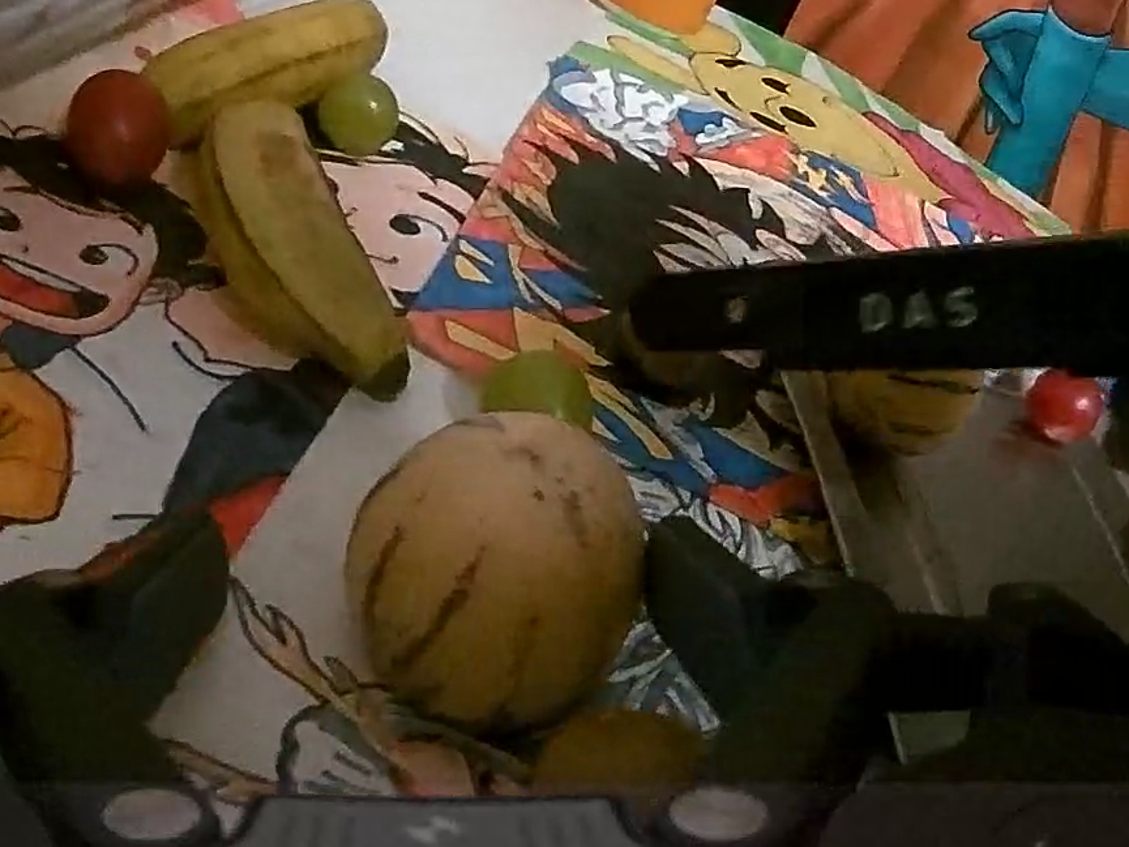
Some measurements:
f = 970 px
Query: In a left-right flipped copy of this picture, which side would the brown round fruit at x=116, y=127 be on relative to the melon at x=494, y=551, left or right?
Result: right
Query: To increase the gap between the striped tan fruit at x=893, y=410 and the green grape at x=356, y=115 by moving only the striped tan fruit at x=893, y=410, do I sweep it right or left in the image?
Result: right
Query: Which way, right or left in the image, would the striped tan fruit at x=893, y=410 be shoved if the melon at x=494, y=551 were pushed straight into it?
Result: right
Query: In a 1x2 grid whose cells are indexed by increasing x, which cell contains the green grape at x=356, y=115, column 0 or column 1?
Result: column 0
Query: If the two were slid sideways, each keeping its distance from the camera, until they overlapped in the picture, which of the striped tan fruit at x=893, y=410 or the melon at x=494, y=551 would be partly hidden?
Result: the striped tan fruit
